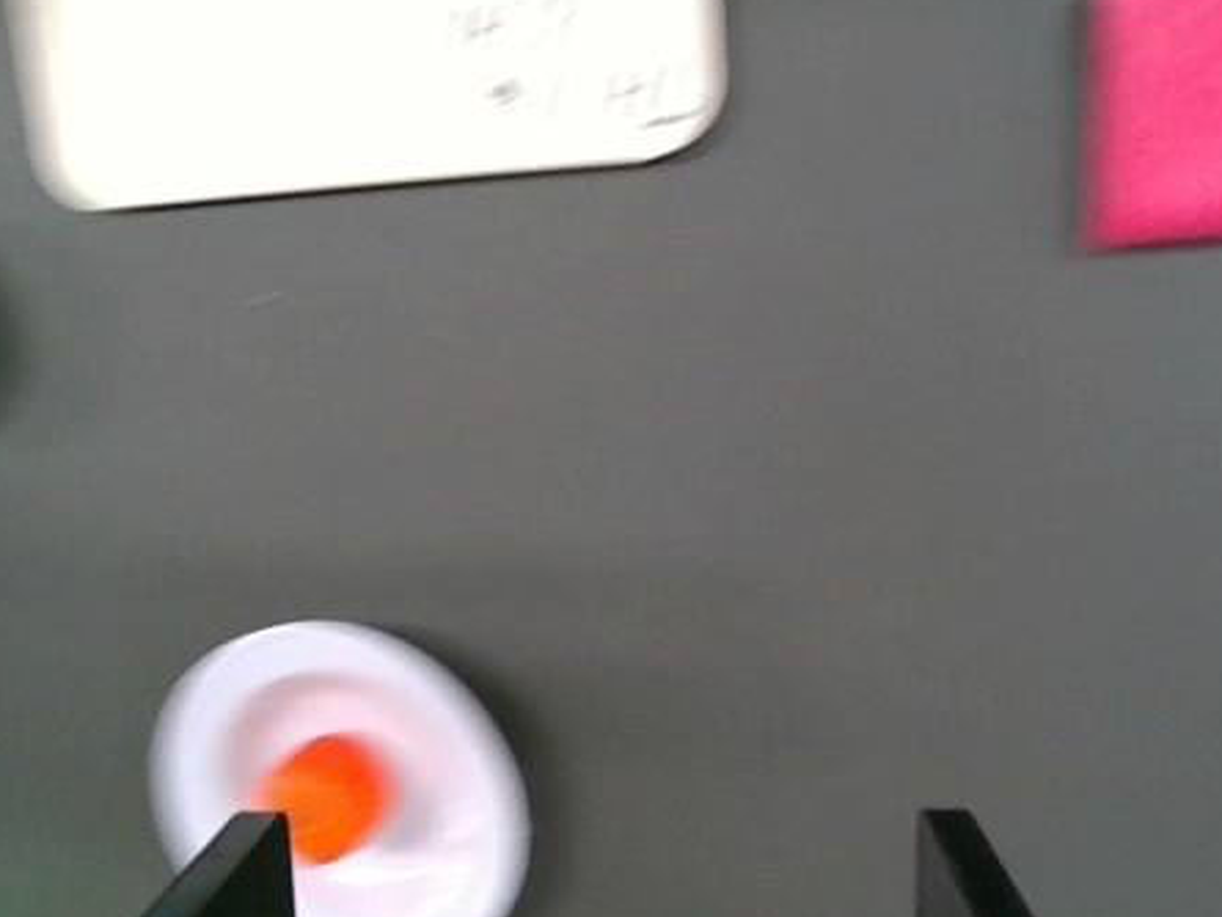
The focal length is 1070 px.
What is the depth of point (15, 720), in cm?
69.1
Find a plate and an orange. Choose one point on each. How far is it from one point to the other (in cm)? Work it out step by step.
Plate: pixel (447, 877), depth ≈ 60.3 cm
Orange: pixel (323, 797), depth ≈ 57.7 cm
Gap in the image plane ≈ 8.2 cm
Depth gap = 60.3 - 57.7 = 2.6 cm
Distance = √(gap in the image plane² + depth gap²) = √(8.2² + 2.6²) = 8.6 cm
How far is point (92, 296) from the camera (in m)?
0.612
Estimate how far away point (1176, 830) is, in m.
0.521
